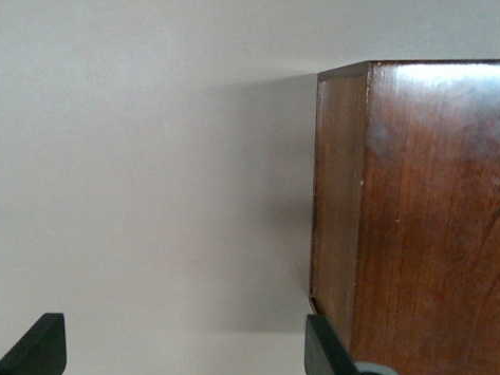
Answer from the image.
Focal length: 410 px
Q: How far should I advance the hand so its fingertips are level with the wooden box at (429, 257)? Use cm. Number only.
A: 24
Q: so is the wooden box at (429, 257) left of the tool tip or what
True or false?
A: False
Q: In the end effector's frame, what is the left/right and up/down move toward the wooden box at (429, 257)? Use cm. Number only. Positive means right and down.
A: 23, 3
